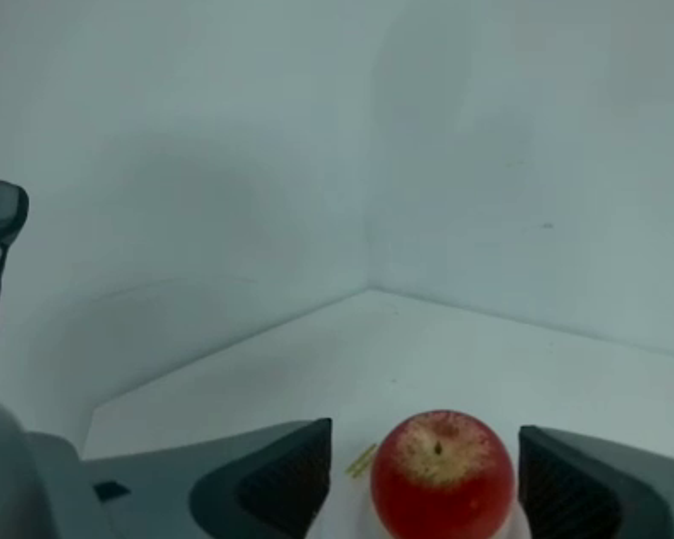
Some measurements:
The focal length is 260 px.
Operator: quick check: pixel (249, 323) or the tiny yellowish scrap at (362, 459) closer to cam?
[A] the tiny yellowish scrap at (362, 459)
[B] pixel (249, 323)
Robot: A
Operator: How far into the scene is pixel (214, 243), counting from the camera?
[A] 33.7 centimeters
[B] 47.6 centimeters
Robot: B
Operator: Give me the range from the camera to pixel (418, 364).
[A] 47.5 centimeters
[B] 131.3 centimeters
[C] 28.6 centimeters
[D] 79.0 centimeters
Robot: C
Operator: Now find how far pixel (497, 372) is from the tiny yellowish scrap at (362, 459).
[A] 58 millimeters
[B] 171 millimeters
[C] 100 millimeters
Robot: B
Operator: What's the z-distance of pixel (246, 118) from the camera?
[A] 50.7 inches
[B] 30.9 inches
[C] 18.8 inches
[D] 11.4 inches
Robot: C
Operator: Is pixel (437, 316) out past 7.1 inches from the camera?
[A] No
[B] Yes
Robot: B
